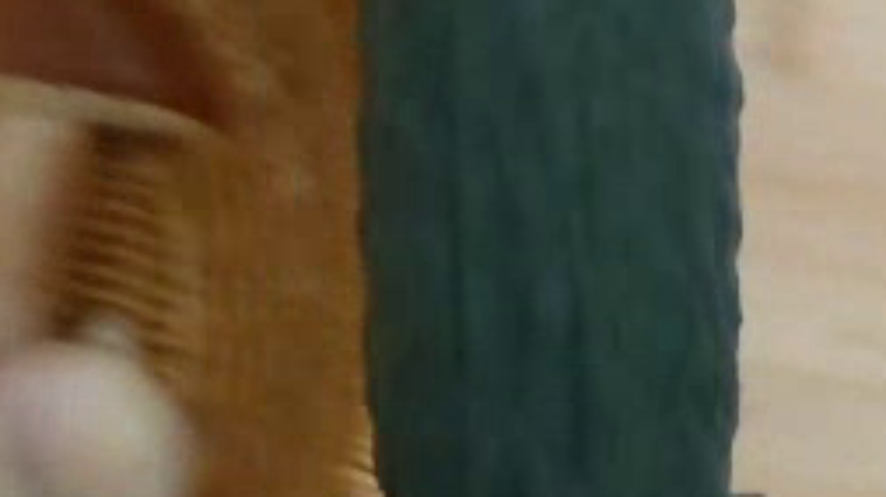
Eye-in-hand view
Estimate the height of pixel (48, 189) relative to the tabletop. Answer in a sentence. Pixel (48, 189) is 0.028 m above the tabletop.
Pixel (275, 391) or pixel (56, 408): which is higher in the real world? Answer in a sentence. Of pixel (275, 391) and pixel (56, 408), pixel (56, 408) is higher.
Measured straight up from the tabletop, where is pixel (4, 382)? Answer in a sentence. Measured up from the tabletop, pixel (4, 382) is at 0.038 m.
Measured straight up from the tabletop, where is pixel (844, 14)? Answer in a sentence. Measured up from the tabletop, pixel (844, 14) is at 0.000 m.
